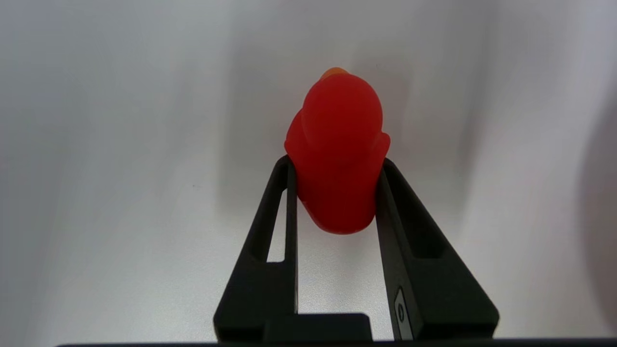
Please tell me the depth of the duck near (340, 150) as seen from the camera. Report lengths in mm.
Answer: 95 mm
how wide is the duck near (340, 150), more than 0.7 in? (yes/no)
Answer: yes
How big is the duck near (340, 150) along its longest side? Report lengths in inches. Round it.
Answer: 2 in
